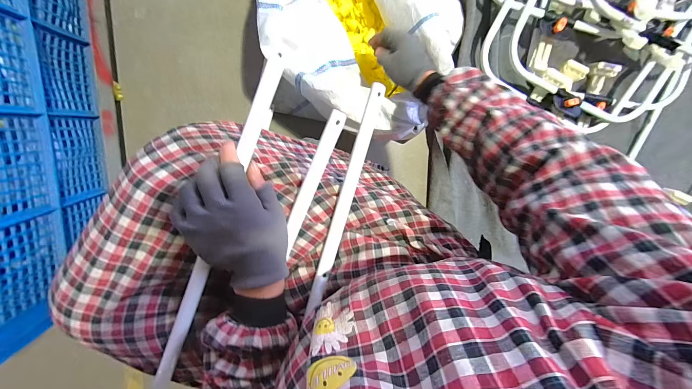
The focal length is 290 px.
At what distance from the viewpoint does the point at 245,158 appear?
11.77 inches

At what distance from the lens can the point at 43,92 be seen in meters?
0.494

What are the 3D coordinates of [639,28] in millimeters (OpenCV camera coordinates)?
(640, -362, 641)

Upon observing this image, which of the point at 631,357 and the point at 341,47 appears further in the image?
the point at 341,47

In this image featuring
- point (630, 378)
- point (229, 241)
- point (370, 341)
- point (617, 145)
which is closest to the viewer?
point (630, 378)

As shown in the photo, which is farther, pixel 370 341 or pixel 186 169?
pixel 186 169

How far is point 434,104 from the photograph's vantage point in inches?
15.74

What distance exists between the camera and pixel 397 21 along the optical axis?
535 millimetres

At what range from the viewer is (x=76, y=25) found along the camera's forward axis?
0.569m

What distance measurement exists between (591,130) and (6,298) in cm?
127.4

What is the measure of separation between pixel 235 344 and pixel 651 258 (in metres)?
0.322

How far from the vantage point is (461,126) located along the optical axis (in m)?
0.380

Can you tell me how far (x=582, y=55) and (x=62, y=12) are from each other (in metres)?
1.155

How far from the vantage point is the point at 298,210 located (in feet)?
1.089

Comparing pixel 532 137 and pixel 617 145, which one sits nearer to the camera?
pixel 532 137

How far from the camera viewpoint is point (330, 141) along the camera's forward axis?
0.315m

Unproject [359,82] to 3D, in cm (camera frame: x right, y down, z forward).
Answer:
(2.4, -20.6, 54.2)

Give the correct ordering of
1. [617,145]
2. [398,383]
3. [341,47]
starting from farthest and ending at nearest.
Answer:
1. [617,145]
2. [341,47]
3. [398,383]

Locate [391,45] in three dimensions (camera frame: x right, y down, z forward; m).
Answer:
(0.074, -0.239, 0.470)

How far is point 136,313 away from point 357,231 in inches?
10.07

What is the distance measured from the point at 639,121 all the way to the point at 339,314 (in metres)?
1.036

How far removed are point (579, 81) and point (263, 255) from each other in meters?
0.896

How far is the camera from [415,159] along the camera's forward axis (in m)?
0.785
